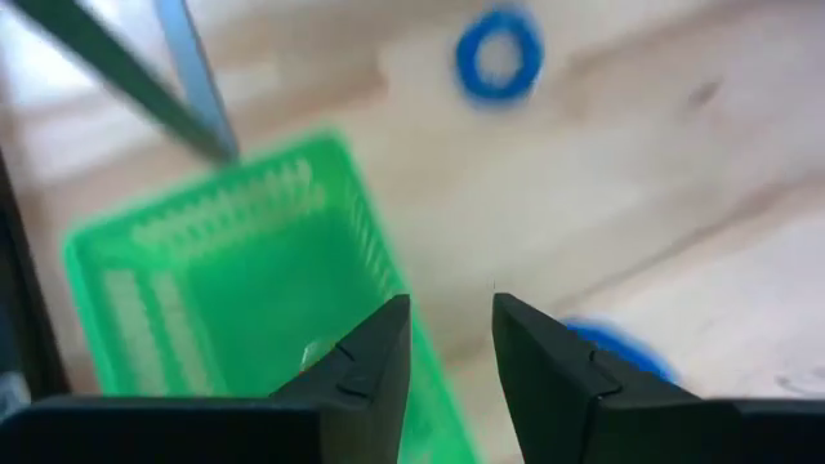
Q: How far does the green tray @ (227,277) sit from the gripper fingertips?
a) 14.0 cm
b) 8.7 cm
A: a)
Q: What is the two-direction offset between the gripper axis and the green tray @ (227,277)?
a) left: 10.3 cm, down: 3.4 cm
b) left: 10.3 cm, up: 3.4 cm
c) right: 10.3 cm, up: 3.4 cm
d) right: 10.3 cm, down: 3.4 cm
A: a)
